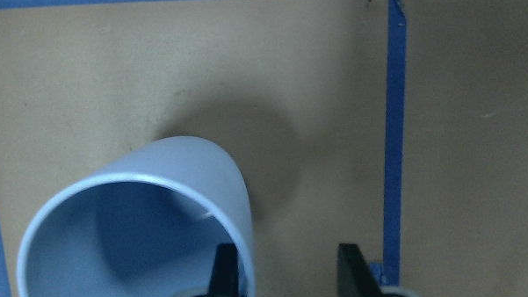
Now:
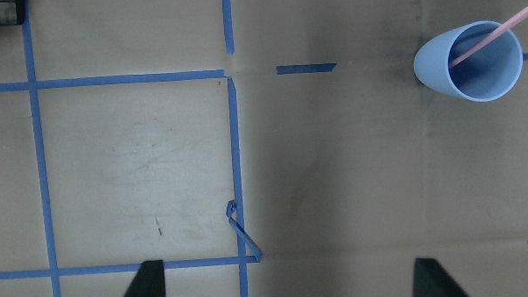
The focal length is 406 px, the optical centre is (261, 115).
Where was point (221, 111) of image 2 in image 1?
[370, 68]
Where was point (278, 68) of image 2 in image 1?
out of view
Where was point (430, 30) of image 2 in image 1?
out of view
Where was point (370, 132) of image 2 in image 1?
out of view
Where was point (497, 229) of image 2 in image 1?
out of view
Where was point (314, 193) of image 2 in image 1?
out of view
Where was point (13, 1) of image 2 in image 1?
out of view
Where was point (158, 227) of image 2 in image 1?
out of view
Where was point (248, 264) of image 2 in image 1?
out of view
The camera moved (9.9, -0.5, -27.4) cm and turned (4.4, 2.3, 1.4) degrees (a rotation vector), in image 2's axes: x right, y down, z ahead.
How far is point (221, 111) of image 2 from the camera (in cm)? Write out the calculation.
Same point in image 1: (370, 68)
Lens distortion: small
Corrected for the turn = (370, 68) rotated by (-4.4, -2.3, -1.4) degrees = (351, 97)
Parallax in x = 351 - 221 = 130 px
Pixels from centre = 351 - 261 = 90 px
Depth = (focal length × move right - pixels from centre × move ahead) / parallax = (406 × 9.9 - 90 × (-27.4)) / 130 = (4019.4 - (-2466)) / 130 = 6485.4 / 130 = 49.9 cm
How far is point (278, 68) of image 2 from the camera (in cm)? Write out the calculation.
Same point in image 1: out of view, so can't triangulate
Depth ≈ 49.7 cm
